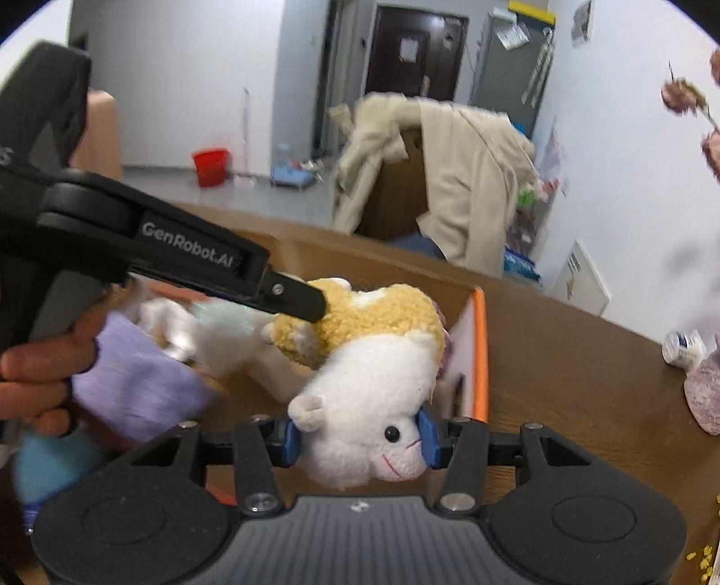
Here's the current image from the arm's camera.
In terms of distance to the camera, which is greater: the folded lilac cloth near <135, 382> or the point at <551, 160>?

I'd go with the point at <551, 160>.

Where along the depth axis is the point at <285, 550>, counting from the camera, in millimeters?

The point at <285, 550> sits about 42 millimeters away.

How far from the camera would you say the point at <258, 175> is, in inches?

Estimated at 101.2 inches.

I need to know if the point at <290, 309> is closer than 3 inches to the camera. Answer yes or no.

No.

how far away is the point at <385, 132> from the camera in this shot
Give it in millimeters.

I'd say 807 millimeters.

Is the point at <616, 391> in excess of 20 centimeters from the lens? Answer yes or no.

Yes.

